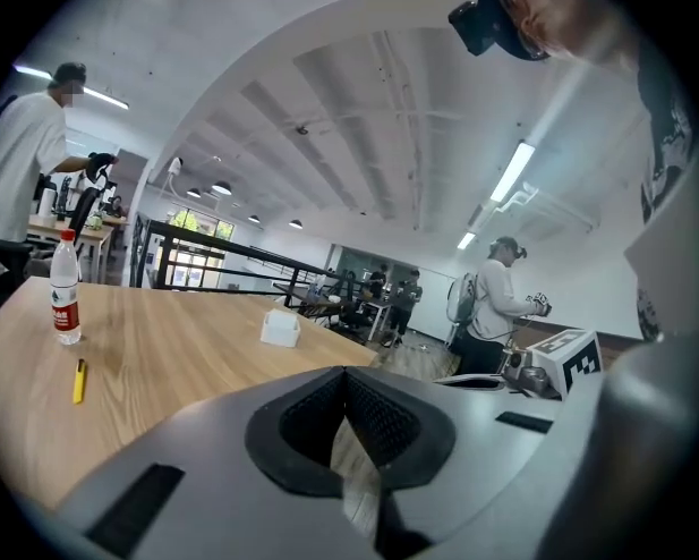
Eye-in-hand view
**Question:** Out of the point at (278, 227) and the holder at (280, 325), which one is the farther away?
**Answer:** the point at (278, 227)

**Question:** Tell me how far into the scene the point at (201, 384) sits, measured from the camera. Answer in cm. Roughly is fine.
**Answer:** 23 centimetres

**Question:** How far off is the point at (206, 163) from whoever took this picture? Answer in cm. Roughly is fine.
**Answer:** 364 centimetres

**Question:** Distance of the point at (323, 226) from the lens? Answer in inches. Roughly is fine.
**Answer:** 223 inches

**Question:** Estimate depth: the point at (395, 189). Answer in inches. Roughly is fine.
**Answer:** 157 inches

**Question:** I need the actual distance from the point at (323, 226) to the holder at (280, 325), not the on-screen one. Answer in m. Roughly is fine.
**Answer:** 5.53 metres

